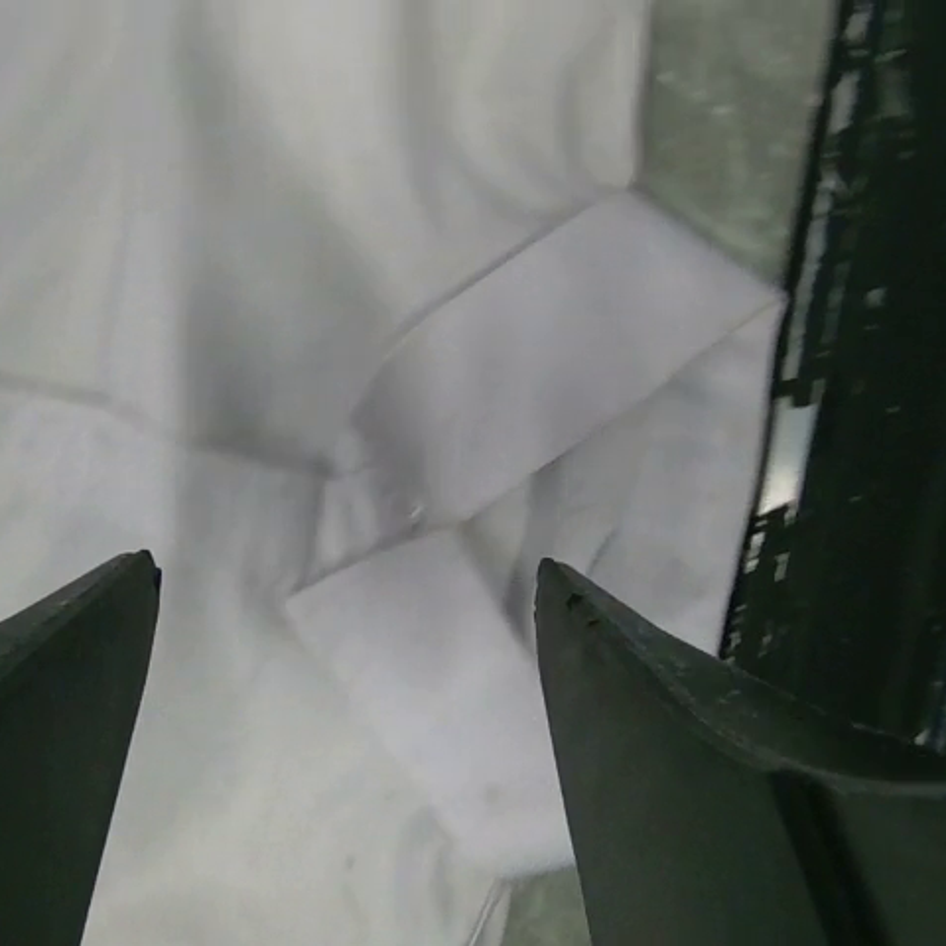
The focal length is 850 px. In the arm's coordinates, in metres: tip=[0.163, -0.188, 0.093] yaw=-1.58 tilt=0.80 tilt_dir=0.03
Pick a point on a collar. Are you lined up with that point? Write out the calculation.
Collar: pixel (472, 395)
Going straight down, the gripper lands at: (364, 522)
Error right in the image: about 0.027 m
Error up in the image: about 0.032 m
Image right, in the arm's axes = (cos(yaw), sin(yaw)) = (cos(-1.58), sin(-1.58)) = (-0.009, -1.000)
Image up, in the arm's axes = (-sin(yaw), cos(yaw)) = (1.000, -0.009)
Move = error right * image right + error up * image up = 0.027 * (-0.009, -1.000) + 0.032 * (1.000, -0.009) = (0.032, -0.027) m
Target = tip + move = (0.163, -0.188) + (0.032, -0.027) = (0.195, -0.215) m
Distance to move = sqrt(0.032^2 + (-0.027)^2) = 0.042 m
Lined up (within 0.02 m)? 0.042 >= 0.02, so no
